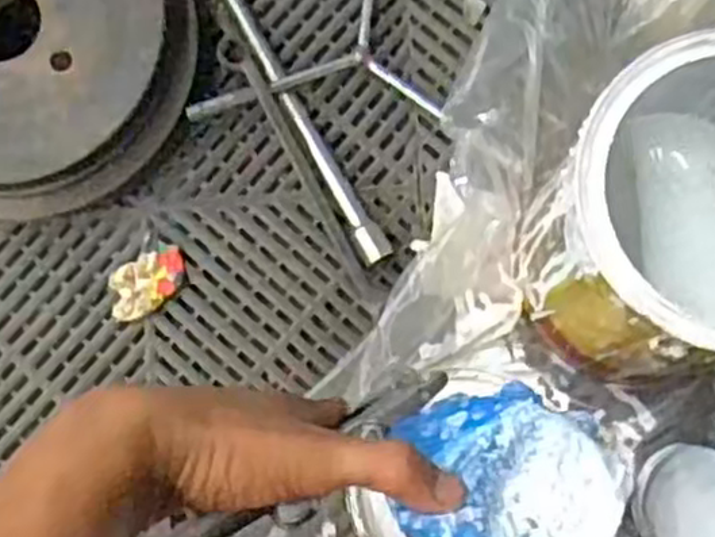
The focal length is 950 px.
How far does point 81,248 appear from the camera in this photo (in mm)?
681

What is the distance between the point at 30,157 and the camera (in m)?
0.616

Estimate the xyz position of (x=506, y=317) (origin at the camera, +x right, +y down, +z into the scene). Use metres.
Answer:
(0.100, 0.033, 0.643)

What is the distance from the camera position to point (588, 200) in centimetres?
47.8

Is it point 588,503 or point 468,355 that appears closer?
point 588,503

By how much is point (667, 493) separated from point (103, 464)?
43.3 centimetres

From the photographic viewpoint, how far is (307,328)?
0.669 meters

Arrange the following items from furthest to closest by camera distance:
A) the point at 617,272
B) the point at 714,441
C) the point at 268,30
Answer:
the point at 268,30
the point at 714,441
the point at 617,272

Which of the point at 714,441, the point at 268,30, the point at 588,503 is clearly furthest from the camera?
the point at 268,30

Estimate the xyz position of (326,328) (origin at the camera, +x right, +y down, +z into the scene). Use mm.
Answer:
(-22, 42, 670)

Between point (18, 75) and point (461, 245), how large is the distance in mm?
312

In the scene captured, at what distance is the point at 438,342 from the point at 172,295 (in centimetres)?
19.0

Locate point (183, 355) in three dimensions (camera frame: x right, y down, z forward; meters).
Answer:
(-0.123, 0.061, 0.666)

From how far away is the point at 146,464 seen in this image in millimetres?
335

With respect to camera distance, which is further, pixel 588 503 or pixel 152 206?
pixel 152 206

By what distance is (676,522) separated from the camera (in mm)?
620

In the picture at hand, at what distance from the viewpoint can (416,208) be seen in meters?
0.682

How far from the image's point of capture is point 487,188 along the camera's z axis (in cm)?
64.2

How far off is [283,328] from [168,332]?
0.268 ft

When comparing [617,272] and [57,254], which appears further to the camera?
[57,254]

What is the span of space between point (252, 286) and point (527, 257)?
19.4cm

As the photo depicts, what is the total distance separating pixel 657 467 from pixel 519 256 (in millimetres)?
165

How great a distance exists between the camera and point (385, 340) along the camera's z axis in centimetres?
62.1
